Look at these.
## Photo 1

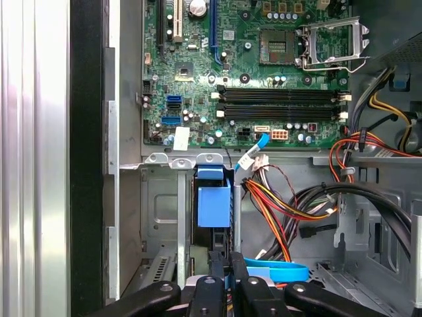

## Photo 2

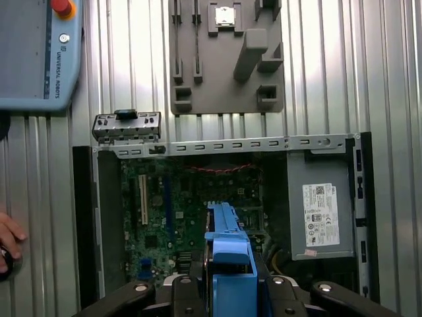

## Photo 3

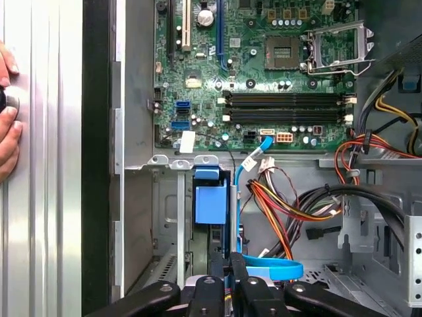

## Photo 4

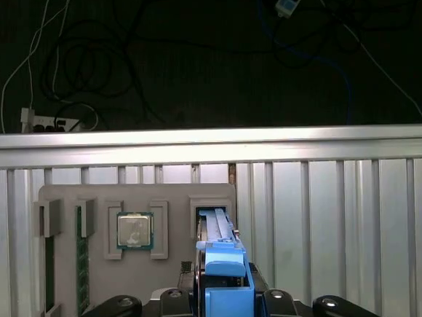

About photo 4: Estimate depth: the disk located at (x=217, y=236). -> roughly 18.2 cm
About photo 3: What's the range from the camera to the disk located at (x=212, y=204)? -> roughly 18.2 cm
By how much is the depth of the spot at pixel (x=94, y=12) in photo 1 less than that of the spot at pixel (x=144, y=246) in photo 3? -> 14.2 cm
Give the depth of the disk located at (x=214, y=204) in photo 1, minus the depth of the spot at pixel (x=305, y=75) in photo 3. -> -14.6 cm
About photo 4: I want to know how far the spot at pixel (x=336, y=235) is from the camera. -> roughly 31.9 cm
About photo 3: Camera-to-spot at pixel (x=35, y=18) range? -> roughly 35.0 cm
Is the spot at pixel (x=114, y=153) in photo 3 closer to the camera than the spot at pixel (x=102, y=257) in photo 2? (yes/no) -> yes
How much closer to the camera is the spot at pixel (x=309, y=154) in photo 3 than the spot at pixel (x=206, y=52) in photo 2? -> 15.2 cm
